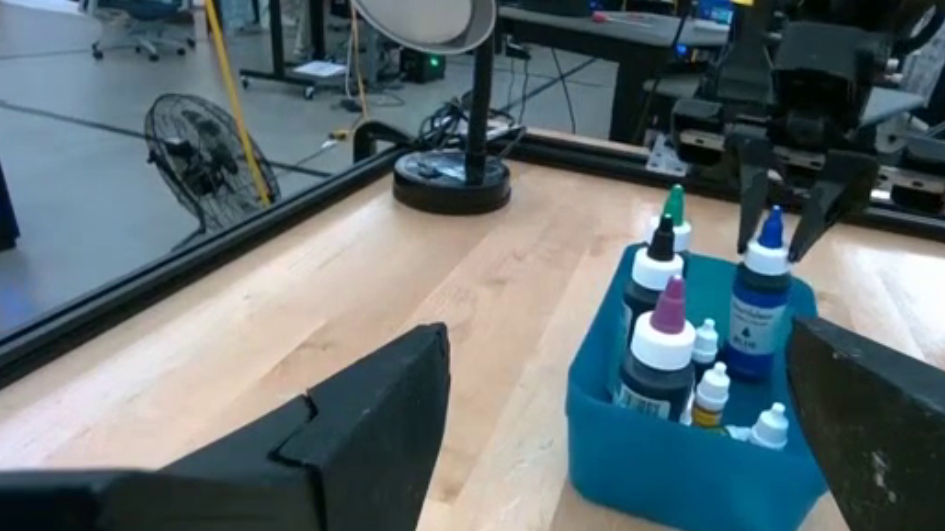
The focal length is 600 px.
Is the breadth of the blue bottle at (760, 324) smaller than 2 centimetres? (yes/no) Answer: No
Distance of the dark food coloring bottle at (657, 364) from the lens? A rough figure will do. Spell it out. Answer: Twenty-eight centimetres
